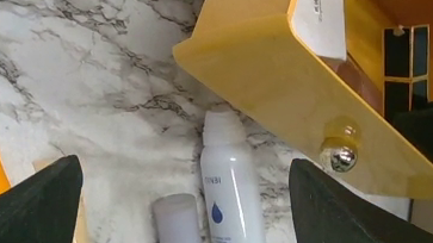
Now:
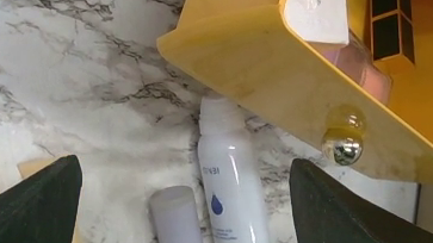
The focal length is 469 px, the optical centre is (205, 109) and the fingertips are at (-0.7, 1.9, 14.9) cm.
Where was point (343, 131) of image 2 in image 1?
[340, 140]
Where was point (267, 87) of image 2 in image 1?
[271, 97]
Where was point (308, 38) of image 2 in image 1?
[311, 48]
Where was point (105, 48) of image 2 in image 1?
[119, 59]
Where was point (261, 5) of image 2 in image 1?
[271, 14]
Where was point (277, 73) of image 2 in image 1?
[282, 79]
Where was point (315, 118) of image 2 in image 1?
[314, 128]
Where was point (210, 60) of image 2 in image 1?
[220, 67]
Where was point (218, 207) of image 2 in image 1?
[218, 216]
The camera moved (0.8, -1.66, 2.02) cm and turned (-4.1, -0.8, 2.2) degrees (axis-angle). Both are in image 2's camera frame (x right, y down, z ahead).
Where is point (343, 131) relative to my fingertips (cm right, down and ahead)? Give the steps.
Match in image 1: (340, 140)
Lens distortion: small
With the camera's turn undone = (340, 140) rotated by (4.1, 0.8, -2.2) degrees = (347, 101)
Disparity in y = 101 - 131 = -30 px
Pixels from centre = 101 - 109 = -8 px
Depth = (focal length * move down - pixels from centre * move ahead) / disparity = (469 * (-1.66) - (-8) * 2.02) / (-30) = (-778.54 - (-16.16)) / (-30) = -762.38 / (-30) = 25.4 cm
Right of the camera = (x - centre x) * depth / focal length = (343 - 205) * 25.4 / 469 = 7.5 cm
Down from the camera = (y - centre y) * depth / focal length = (131 - 109) * 25.4 / 469 = 1.2 cm
Offset = (right, down, depth) - fingertips = (7.5, 1.2, 25.4) - (-0.7, 1.9, 14.9) = (8.2, -0.7, 10.5) cm
Would the fingertips close on that exact spot? no
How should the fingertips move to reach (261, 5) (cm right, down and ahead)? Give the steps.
Match in image 1: (271, 14)
Lens distortion: small
With the camera's turn undone = (271, 14) rotated by (4.1, 0.8, -2.2) degrees = (274, -24)
Disparity in y = -24 - 5 = -29 px
Pixels from centre = -24 - 109 = -133 px
Depth = (focal length * move down - pixels from centre * move ahead) / disparity = (469 * (-1.66) - (-133) * 2.02) / (-29) = (-778.54 - (-268.66)) / (-29) = -509.88 / (-29) = 17.6 cm
Right of the camera = (x - centre x) * depth / focal length = (261 - 205) * 17.6 / 469 = 2.1 cm
Down from the camera = (y - centre y) * depth / focal length = (5 - 109) * 17.6 / 469 = -3.9 cm
Offset = (right, down, depth) - fingertips = (2.1, -3.9, 17.6) - (-0.7, 1.9, 14.9) = (2.8, -5.8, 2.7) cm
Would the fingertips close on that exact spot? no
